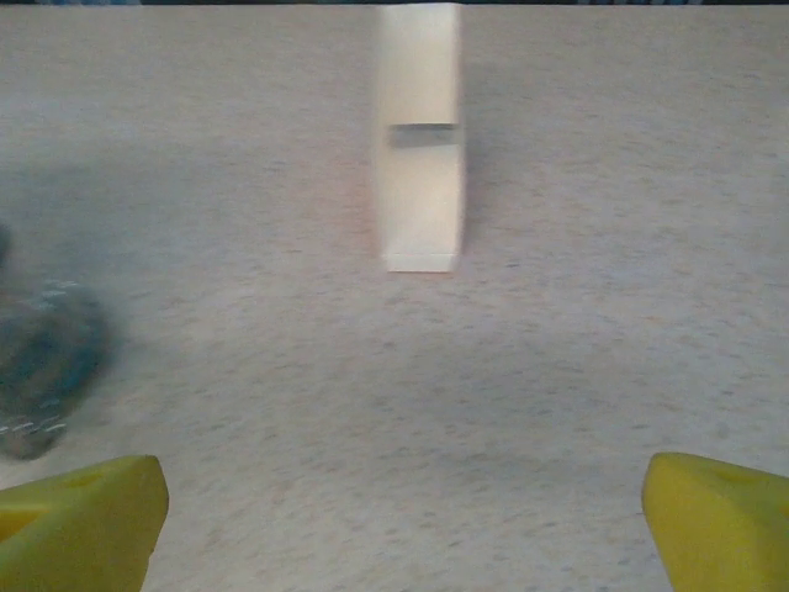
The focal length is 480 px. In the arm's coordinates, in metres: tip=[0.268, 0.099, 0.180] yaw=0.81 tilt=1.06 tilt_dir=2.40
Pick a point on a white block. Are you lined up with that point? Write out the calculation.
White block: at (417, 135)
Spot straight below the gripper: (418, 571)
Offset right in the image ≈ 0.008 m
Offset up in the image ≈ 0.213 m
Image right, in the arm's axes = (cos(yaw), sin(yaw)) = (cos(0.81), sin(0.81)) = (0.689, 0.724)
Image up, in the arm's axes = (-sin(yaw), cos(yaw)) = (-0.724, 0.689)
Move = offset right × image right + offset up × image up = 0.008 × (0.689, 0.724) + 0.213 × (-0.724, 0.689) = (-0.149, 0.153) m
Target = tip + move = (0.268, 0.099) + (-0.149, 0.153) = (0.119, 0.252) m
Length of the move = √((-0.149)² + 0.153²) = 0.214 m
Lined up (within 0.02 m)? 0.214 ≥ 0.02, so no
